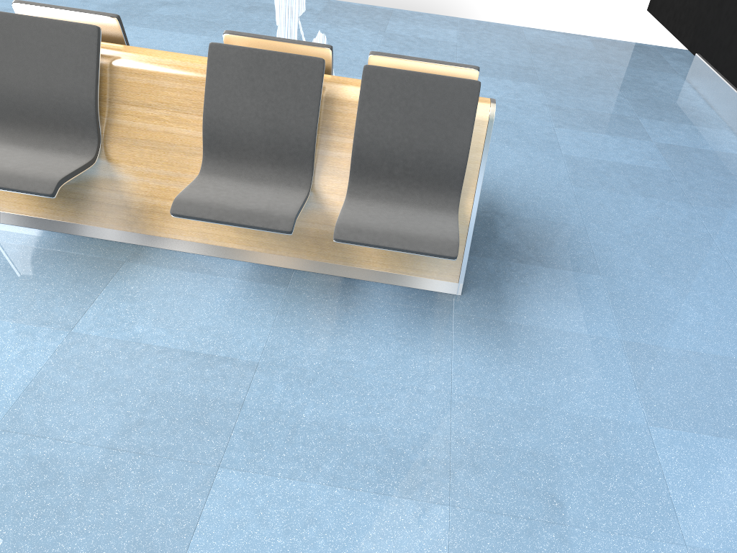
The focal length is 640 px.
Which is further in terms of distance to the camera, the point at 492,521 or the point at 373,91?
the point at 373,91

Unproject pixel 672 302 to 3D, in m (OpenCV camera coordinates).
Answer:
(1.46, 0.12, 3.06)

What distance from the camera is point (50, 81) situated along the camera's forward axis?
2.74 m

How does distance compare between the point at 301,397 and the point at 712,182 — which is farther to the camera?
the point at 712,182

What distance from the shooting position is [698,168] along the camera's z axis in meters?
4.43

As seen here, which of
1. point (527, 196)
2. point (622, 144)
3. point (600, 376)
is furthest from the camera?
point (622, 144)

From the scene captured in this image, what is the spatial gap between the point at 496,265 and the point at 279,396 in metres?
1.37

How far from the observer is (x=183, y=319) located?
2.58 meters

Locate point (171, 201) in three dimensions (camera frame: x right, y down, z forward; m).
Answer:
(-0.90, -0.34, 2.91)

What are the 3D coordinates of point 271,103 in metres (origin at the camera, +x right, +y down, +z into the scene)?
(-0.41, -0.73, 2.69)

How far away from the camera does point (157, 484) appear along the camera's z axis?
6.41 feet

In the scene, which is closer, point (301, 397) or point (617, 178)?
point (301, 397)

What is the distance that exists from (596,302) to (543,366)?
60cm

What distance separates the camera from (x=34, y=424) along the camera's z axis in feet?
6.84

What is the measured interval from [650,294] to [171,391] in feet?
7.36

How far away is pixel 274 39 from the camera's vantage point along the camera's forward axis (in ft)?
9.20

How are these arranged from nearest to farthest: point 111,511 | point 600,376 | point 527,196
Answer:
point 111,511 < point 600,376 < point 527,196

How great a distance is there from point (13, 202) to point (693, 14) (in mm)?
7287

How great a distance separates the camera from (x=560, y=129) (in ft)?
15.6

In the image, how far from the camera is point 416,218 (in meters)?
2.66

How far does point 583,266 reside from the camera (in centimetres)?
323

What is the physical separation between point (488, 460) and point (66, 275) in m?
1.90

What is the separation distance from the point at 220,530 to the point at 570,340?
164cm
